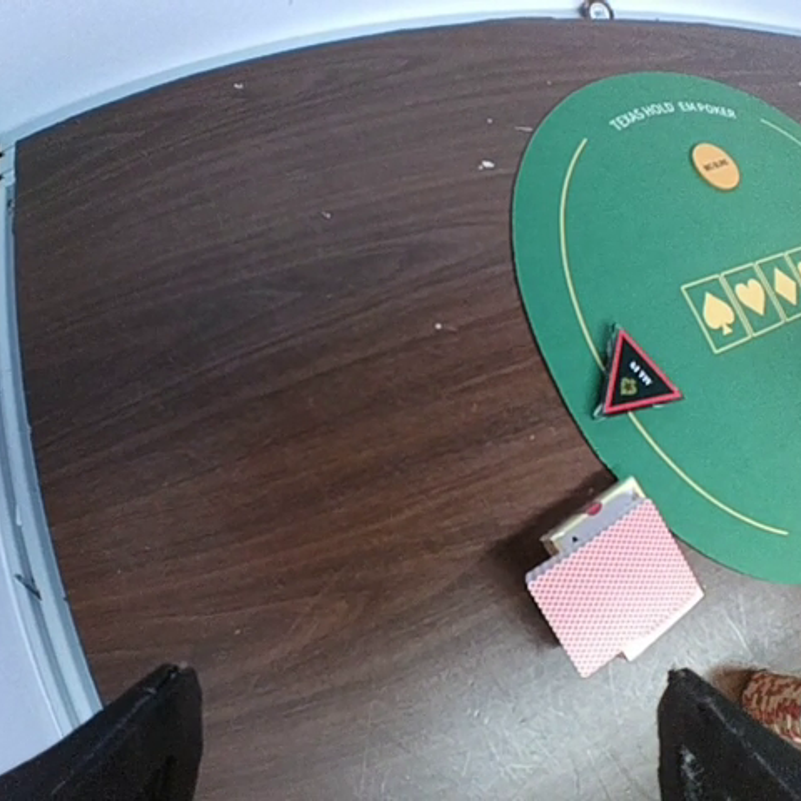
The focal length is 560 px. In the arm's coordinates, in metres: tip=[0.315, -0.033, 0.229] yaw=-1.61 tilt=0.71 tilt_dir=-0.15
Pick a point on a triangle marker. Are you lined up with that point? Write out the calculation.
Triangle marker: pixel (636, 384)
Going straight down, the gripper lands at: (387, 619)
Error right in the picture ~ 0.157 m
Error up in the picture ~ 0.142 m
Picture right, in the arm's axes = (cos(yaw), sin(yaw)) = (cos(-1.61), sin(-1.61)) = (-0.039, -0.999)
Picture up, in the arm's axes = (-sin(yaw), cos(yaw)) = (0.999, -0.039)
Move = error right * picture right + error up * picture up = 0.157 * (-0.039, -0.999) + 0.142 * (0.999, -0.039) = (0.136, -0.162) m
New position = tip + move = (0.315, -0.033) + (0.136, -0.162) = (0.451, -0.195) m
Length of the move = sqrt(0.136**2 + (-0.162)**2) = 0.212 m
Lined up (within 0.02 m)? 0.212 >= 0.02, so no
